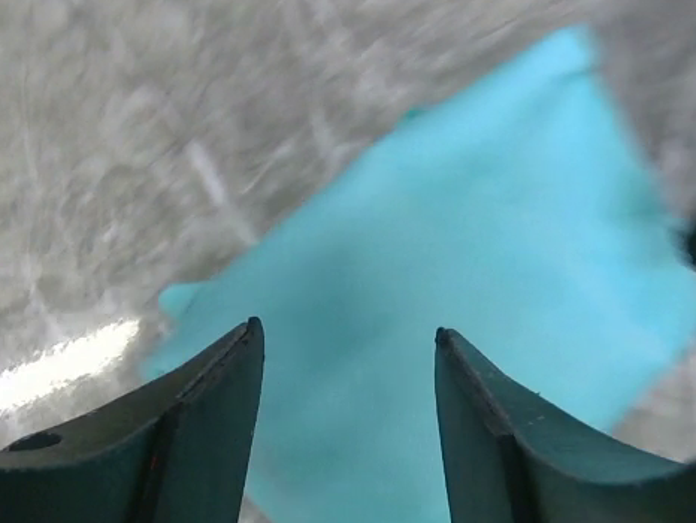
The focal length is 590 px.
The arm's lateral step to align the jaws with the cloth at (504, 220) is 6.7 cm right.
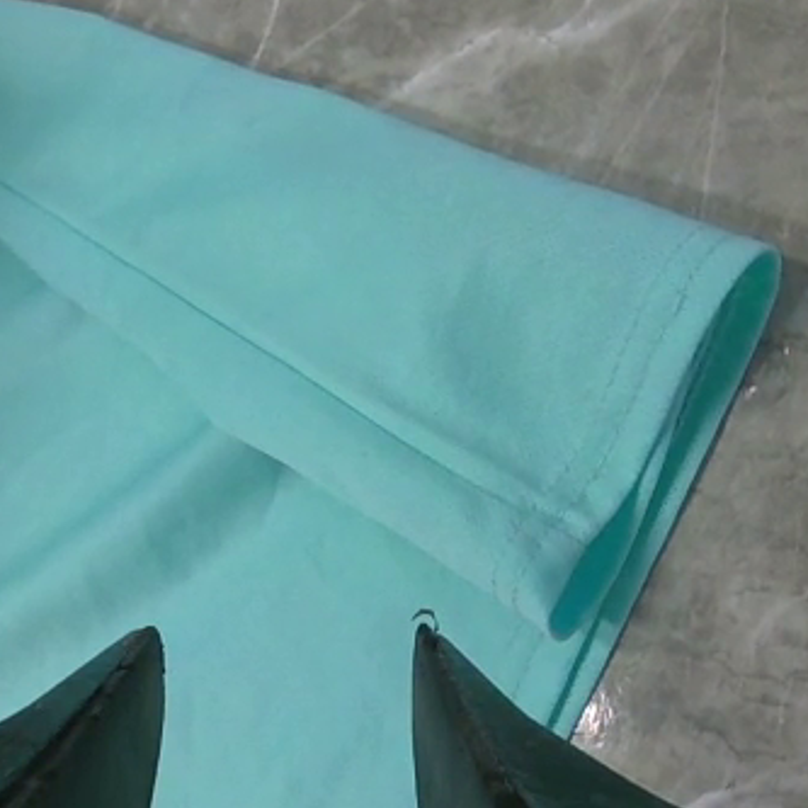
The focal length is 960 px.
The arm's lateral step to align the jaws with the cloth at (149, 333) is 4.8 cm left.
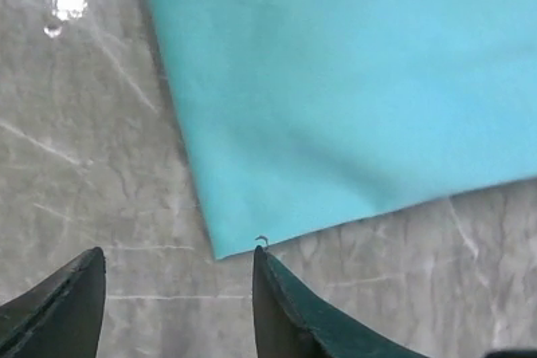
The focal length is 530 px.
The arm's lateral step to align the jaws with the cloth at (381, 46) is 7.4 cm right.
